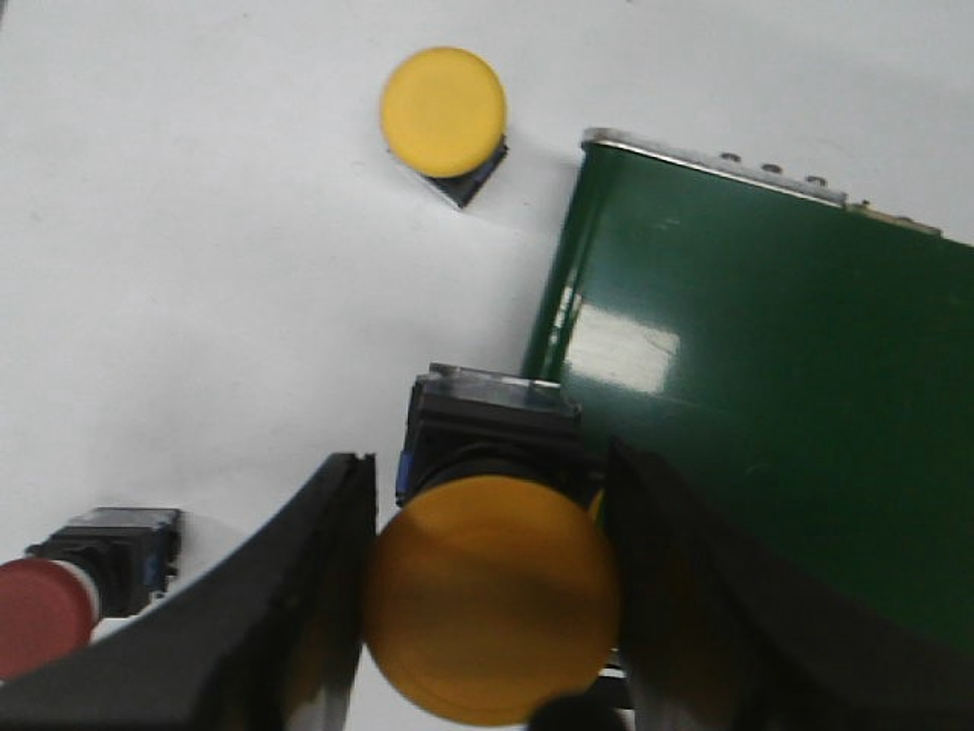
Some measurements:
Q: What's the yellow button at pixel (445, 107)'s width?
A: 3.7 cm
